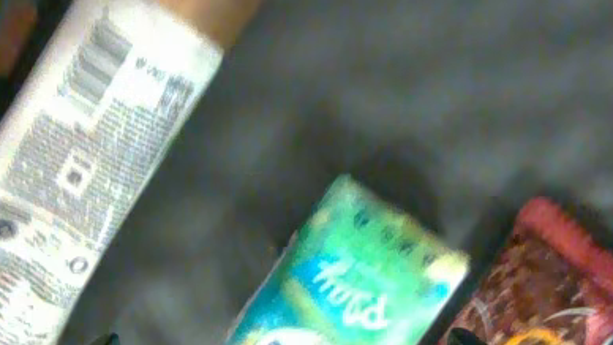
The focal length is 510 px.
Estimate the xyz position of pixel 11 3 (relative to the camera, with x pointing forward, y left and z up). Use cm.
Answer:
(16.7, 9.8, 5.6)

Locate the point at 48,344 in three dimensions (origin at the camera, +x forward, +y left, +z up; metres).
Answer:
(0.165, 0.086, -0.057)

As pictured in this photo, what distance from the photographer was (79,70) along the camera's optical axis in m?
0.151

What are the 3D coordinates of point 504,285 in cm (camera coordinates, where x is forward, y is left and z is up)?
(18.1, -6.9, -4.0)

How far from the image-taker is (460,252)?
19.4cm

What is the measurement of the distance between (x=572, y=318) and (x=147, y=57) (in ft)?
0.514

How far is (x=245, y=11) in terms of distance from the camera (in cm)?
17.2

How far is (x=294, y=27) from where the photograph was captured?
190 millimetres

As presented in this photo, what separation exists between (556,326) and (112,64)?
0.162 m

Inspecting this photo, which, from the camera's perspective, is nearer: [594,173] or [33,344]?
[33,344]

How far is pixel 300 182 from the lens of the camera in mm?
199

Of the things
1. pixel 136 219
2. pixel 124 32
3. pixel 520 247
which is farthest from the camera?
pixel 136 219

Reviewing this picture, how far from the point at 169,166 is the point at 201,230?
0.028 meters

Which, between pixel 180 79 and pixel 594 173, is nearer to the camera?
pixel 180 79

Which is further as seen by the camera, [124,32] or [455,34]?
[455,34]

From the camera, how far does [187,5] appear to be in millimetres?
154

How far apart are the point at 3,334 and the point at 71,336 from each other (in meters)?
0.053

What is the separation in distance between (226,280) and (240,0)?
4.22 inches

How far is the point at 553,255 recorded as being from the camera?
17.7cm

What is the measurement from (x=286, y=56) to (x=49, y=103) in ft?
0.275

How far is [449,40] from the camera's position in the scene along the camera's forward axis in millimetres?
188

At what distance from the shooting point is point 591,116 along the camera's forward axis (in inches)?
7.39

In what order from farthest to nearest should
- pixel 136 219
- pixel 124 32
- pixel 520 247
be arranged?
pixel 136 219
pixel 520 247
pixel 124 32
